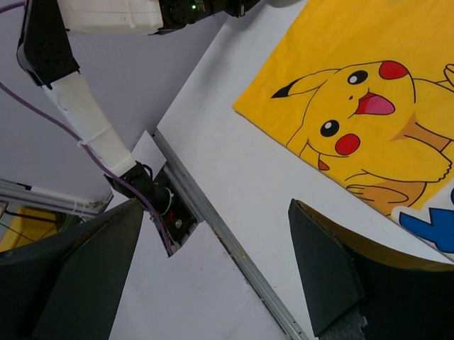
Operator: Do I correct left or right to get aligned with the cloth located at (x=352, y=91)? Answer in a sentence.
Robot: In the photo, the cloth located at (x=352, y=91) is found to the right of the gripper.
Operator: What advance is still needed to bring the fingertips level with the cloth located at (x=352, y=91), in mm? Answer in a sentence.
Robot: To be level with the cloth located at (x=352, y=91), the gripper must still advance 288 millimeters.
